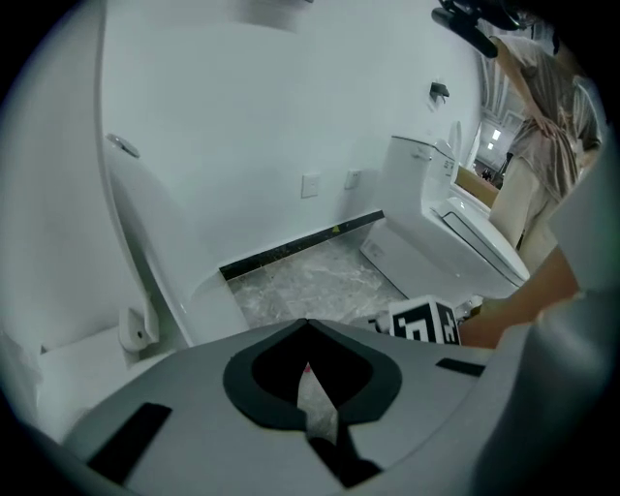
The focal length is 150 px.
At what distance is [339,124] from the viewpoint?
1.467 feet

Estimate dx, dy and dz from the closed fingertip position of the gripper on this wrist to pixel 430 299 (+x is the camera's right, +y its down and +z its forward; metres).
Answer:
(0.124, 0.001, 0.017)

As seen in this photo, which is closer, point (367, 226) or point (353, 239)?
point (353, 239)

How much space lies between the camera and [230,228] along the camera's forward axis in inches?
19.20

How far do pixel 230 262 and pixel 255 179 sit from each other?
13.52 inches

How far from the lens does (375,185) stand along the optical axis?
0.803 meters

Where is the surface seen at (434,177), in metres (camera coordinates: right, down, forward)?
(0.493, -0.280, 0.434)

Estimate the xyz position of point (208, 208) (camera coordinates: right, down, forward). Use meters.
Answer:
(-0.316, -0.128, 0.404)

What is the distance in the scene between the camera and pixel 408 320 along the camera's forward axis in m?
0.141

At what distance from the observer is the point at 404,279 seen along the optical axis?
62.0 centimetres

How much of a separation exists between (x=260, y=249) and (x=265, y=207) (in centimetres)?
19.3

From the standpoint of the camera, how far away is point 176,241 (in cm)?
39.1

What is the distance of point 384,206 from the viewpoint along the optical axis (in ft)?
1.879

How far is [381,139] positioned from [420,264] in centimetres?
64.1

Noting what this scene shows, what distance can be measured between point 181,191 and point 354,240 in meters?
0.853

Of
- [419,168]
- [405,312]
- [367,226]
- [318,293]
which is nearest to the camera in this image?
[405,312]

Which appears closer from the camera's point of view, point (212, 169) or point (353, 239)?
point (212, 169)

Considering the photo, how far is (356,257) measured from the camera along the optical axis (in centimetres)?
78.1

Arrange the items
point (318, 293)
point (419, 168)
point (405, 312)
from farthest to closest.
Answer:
point (318, 293)
point (419, 168)
point (405, 312)

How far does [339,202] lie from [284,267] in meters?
0.430

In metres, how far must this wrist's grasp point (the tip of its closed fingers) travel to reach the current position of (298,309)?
0.487

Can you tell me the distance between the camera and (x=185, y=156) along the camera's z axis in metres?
0.277

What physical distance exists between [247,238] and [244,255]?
8.1 centimetres

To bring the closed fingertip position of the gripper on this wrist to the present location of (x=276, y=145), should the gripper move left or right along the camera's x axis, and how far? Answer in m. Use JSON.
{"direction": "left", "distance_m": 0.108}

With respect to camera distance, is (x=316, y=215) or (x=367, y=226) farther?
(x=367, y=226)

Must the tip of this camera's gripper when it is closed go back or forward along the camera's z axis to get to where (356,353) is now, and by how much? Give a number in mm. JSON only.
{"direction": "back", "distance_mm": 51}

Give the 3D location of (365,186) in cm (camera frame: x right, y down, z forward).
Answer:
(32.3, -35.5, 76.0)
